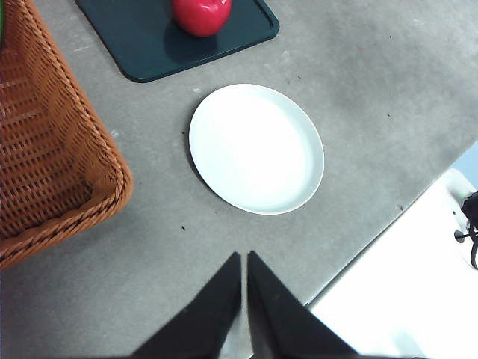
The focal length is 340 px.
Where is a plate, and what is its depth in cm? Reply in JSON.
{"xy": [255, 148], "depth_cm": 45.5}
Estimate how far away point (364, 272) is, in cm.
44.2
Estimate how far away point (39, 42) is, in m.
0.344
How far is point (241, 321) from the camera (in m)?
0.371
